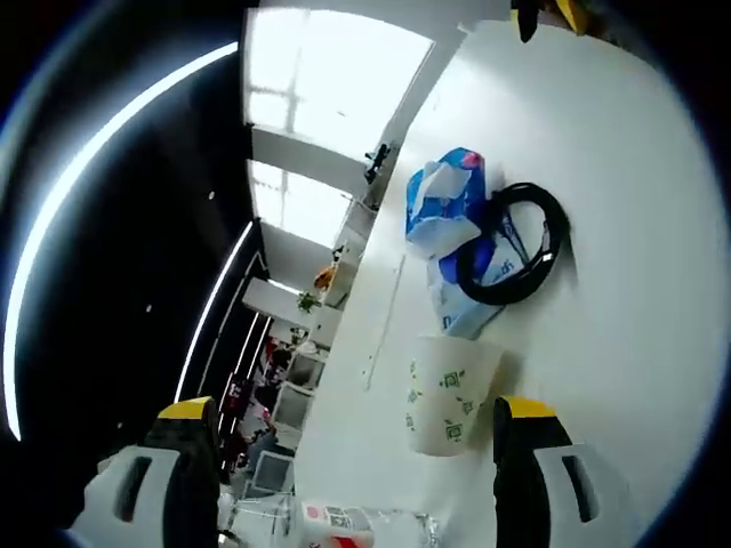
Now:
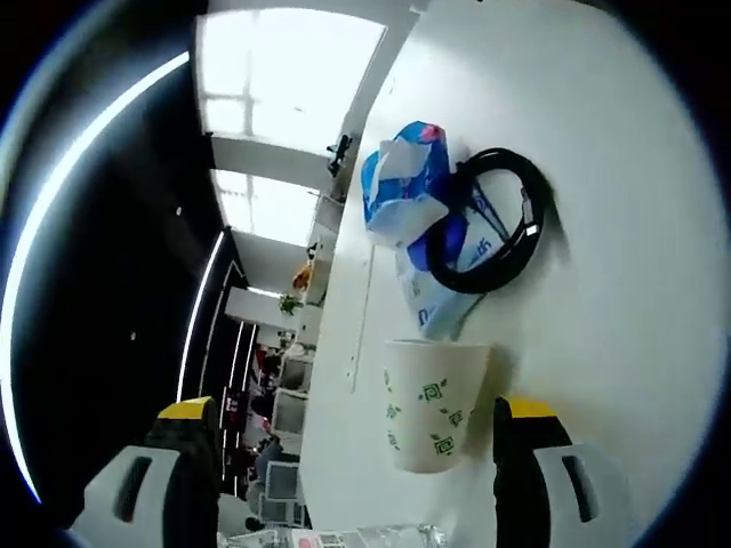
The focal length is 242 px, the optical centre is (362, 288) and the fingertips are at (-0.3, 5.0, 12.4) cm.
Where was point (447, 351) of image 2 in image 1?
[469, 346]
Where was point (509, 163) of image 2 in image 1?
[537, 197]
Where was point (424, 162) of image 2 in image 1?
[464, 186]
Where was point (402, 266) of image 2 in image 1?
[433, 277]
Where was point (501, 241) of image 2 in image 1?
[522, 264]
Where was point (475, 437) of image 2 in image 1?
[482, 429]
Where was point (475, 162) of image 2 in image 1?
[508, 193]
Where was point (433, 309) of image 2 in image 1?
[456, 317]
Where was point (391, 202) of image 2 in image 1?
[431, 218]
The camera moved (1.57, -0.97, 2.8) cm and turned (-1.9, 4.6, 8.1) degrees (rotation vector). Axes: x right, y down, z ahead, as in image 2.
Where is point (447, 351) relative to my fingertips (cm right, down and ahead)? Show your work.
Match in image 1: (469, 346)
Lens distortion: small
With the camera's turn undone = (469, 346) rotated by (1.9, -4.6, -8.1) degrees = (452, 322)
Disparity in y = 322 - 351 = -29 px
Pixels from centre = 322 - 288 = 34 px
Depth = (focal length × move down - pixels from centre × move ahead) / disparity = (242 × (-0.97) - 34 × 2.8) / (-29) = (-234.74 - 95.2) / (-29) = -329.94 / (-29) = 11.4 cm
Right of the camera ≈ 4.3 cm
Down from the camera ≈ 3.2 cm
From the fingertips = (right, down, depth) - fingertips = (4.3, 3.2, 11.4) - (-0.3, 5.0, 12.4) = (4.6, -1.8, -1.0) cm
Between the fingers? no
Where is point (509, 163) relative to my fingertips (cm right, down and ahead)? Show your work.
Match in image 1: (537, 197)
Lens distortion: too large to triangulate
Depth by eye ≈ 14.4 cm
Right of the camera ≈ 11.5 cm
Down from the camera ≈ -9.8 cm
From the fingertips = (right, down, depth) - fingertips = (11.5, -9.8, 14.4) - (-0.3, 5.0, 12.4) = (11.8, -14.8, 2.0) cm
Between the fingers? no
